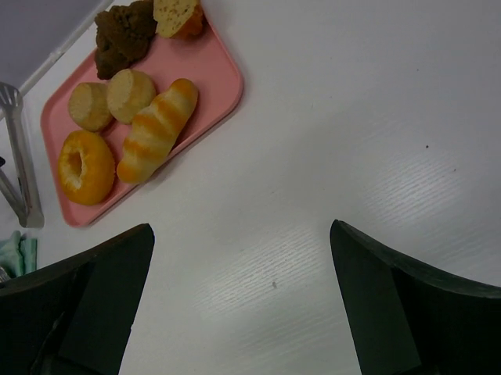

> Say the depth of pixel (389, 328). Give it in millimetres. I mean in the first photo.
84
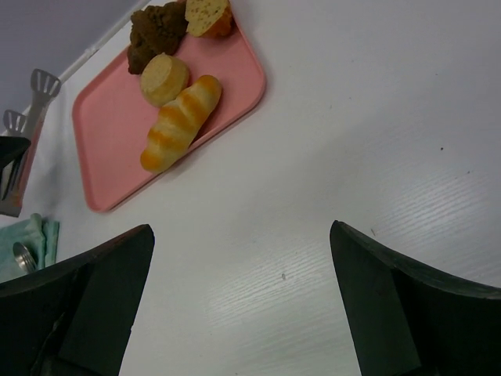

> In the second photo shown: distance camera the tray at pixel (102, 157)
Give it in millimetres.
453
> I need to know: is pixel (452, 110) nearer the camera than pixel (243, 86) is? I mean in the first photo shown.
yes
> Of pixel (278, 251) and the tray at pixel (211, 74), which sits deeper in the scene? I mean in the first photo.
tray at pixel (211, 74)
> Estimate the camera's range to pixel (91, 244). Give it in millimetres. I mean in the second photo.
429
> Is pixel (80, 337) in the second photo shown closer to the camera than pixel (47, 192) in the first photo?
yes
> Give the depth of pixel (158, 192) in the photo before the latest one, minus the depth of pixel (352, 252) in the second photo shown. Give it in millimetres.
244
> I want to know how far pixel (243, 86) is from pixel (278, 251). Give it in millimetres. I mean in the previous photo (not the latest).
173
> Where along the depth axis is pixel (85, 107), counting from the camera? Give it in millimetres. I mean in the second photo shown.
499
